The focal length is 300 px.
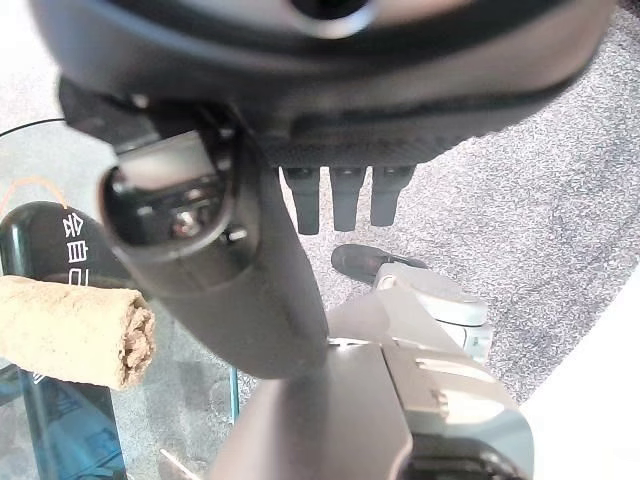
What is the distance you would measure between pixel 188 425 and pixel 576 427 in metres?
0.73

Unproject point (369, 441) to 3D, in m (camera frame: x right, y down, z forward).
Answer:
(0.014, 0.054, 0.084)

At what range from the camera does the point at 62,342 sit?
297 mm

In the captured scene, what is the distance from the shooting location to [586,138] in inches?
21.72

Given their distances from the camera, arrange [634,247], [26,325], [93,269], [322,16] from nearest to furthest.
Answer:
[322,16] → [26,325] → [93,269] → [634,247]

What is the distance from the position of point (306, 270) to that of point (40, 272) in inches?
17.60

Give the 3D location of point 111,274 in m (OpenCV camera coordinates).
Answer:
(-0.244, 0.029, 0.353)

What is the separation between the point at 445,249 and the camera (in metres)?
0.59

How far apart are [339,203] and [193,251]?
0.07 meters

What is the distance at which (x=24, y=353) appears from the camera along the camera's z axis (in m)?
0.30

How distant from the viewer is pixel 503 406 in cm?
10.0

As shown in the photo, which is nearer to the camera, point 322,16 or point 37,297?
point 322,16

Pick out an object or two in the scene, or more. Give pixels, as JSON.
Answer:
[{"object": "rolled cloth", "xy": [70, 329]}]

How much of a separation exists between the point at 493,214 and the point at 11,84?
1.28 metres

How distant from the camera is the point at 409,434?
86 millimetres

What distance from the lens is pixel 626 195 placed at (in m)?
0.54

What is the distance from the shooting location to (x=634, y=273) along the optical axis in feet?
1.76

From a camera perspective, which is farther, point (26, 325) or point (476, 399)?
point (26, 325)
